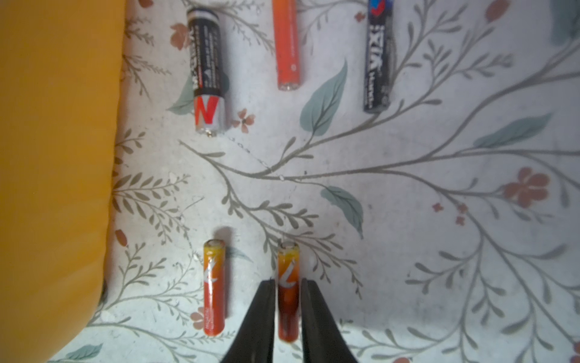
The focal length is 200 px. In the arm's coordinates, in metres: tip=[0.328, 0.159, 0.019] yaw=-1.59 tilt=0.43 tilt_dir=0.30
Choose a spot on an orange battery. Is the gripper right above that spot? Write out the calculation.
Orange battery: at (288, 263)
Going straight down, the gripper lands at: (288, 293)
Offset right in the image ~ 0.001 m
Offset up in the image ~ 0.015 m
Image right, in the arm's axes = (cos(yaw), sin(yaw)) = (cos(-1.59), sin(-1.59)) = (-0.019, -1.000)
Image up, in the arm's axes = (-sin(yaw), cos(yaw)) = (1.000, -0.019)
Move = offset right * image right + offset up * image up = 0.001 * (-0.019, -1.000) + 0.015 * (1.000, -0.019) = (0.015, -0.001) m
New position = tip + move = (0.328, 0.159) + (0.015, -0.001) = (0.343, 0.158) m
Length of the move = sqrt(0.015**2 + (-0.001)**2) = 0.015 m
Lined up (within 0.02 m)? 0.015 < 0.02, so yes
